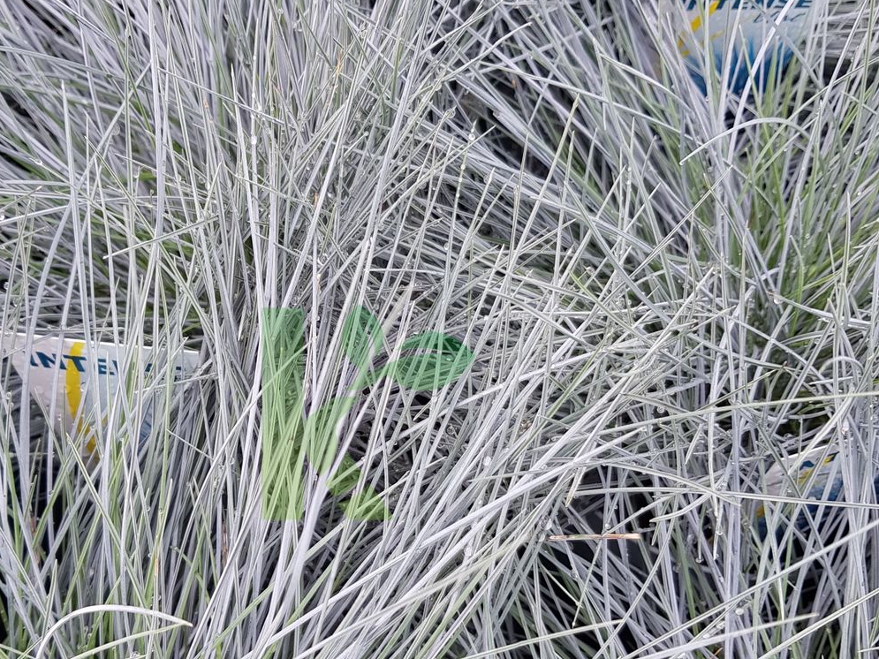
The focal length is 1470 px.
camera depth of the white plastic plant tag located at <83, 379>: 51.5 cm.
